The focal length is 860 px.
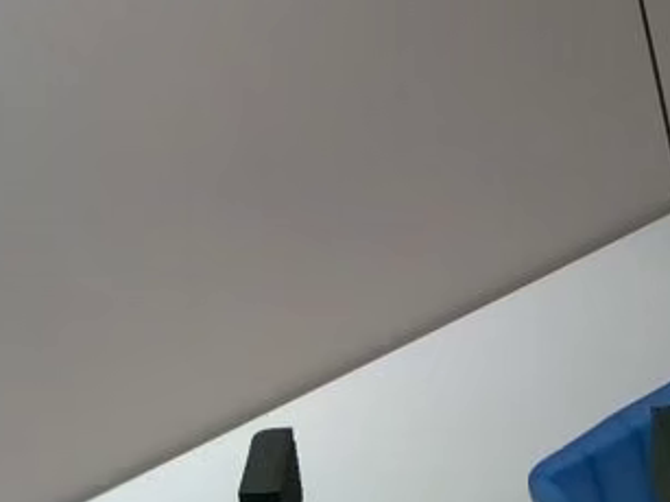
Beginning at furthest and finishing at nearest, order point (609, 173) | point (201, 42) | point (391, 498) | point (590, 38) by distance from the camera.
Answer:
1. point (609, 173)
2. point (590, 38)
3. point (201, 42)
4. point (391, 498)

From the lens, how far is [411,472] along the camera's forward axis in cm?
48.5

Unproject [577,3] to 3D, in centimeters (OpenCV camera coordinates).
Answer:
(16.9, -17.3, 57.5)

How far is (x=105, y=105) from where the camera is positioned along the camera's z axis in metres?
0.509

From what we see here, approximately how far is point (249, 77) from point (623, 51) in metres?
0.271

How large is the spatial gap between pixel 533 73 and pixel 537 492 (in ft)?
1.096

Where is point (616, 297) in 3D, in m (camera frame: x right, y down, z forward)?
(0.188, 0.031, 0.565)

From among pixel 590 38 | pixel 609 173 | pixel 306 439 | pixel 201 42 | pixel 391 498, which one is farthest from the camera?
pixel 609 173

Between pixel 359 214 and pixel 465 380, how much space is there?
128 mm

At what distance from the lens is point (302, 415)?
22.50 inches

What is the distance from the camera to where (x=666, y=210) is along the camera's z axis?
0.647 meters

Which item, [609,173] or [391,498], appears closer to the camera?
[391,498]

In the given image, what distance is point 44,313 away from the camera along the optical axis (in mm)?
535

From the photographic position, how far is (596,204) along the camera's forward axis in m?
0.627

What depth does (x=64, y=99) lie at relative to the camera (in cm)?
50.2

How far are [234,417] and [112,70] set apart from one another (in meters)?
0.239

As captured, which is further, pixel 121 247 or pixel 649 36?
pixel 649 36

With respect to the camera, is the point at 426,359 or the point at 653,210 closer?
the point at 426,359

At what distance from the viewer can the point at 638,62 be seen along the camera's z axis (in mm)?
602

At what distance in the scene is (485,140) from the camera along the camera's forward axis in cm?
58.6

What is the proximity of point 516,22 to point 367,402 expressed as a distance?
0.886 feet

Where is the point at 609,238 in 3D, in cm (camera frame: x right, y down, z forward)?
(20.9, -0.9, 63.9)

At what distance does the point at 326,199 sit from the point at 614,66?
23.1 cm
